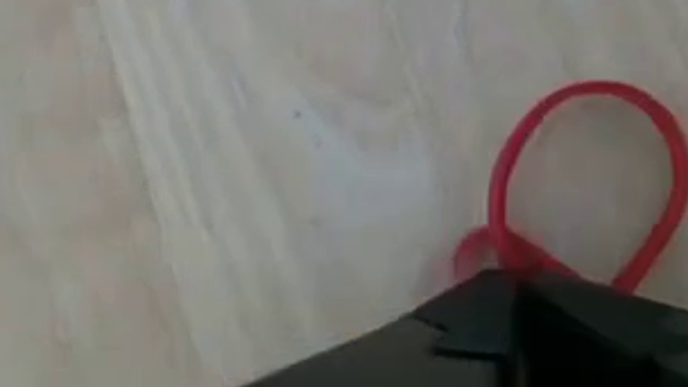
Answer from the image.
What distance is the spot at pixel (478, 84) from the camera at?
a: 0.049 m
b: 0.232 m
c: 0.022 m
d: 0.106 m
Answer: d
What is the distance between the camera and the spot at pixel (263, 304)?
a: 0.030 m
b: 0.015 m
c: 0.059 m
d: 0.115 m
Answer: d
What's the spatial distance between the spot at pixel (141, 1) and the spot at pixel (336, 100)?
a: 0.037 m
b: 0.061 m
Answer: a
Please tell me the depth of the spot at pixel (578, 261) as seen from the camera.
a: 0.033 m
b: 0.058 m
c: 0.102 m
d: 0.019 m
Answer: c
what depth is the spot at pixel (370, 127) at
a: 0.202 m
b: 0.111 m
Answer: b
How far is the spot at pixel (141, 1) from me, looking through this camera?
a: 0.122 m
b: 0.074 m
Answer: a
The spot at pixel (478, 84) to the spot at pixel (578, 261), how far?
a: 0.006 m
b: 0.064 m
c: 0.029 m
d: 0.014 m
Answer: c
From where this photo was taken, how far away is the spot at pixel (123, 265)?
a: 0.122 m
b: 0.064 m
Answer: a
